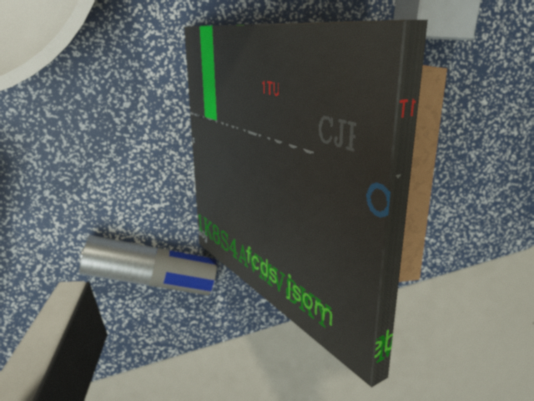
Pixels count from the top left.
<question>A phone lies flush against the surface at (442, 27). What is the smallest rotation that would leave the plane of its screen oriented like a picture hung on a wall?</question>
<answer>90°</answer>
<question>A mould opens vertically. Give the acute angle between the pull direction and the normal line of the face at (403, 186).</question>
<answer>23°</answer>
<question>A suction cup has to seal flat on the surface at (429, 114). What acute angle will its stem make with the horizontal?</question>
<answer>90°</answer>
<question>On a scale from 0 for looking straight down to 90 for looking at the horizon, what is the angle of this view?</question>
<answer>23°</answer>
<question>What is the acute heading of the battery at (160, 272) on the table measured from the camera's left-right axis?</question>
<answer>18°</answer>
